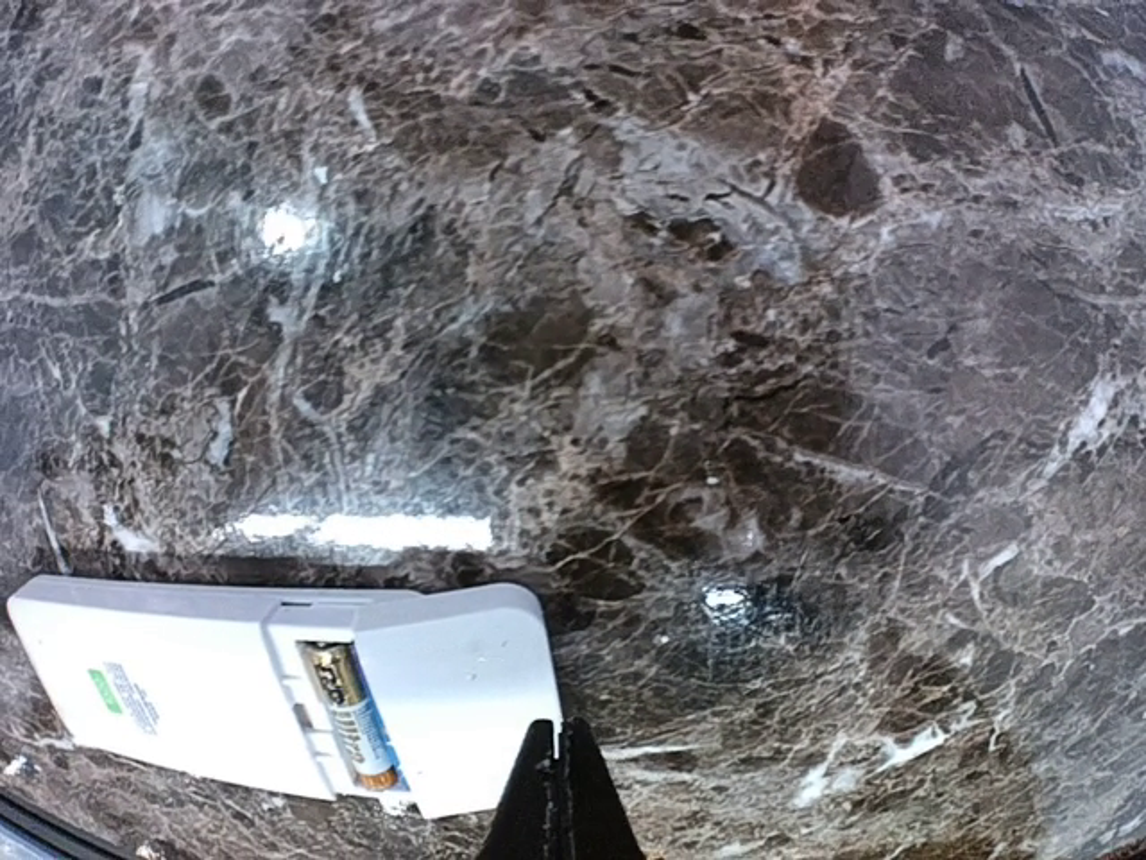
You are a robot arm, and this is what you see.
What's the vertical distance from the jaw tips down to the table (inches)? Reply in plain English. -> I'd estimate 1.2 inches.
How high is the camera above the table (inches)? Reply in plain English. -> The camera is at 4.1 inches.
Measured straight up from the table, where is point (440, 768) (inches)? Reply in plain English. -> It's 0.6 inches up.
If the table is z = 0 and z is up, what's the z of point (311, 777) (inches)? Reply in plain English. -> Its height is 0.7 inches.
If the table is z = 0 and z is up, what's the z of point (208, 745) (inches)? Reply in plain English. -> It's 0.7 inches up.
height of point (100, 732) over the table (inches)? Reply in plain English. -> It's 0.7 inches up.
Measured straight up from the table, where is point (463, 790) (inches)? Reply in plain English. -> It's 0.6 inches up.
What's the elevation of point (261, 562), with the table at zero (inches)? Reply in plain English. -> It's 0.0 inches up.
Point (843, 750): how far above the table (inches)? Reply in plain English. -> Its height is 0.0 inches.
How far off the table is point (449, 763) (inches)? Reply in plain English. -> Its height is 0.6 inches.
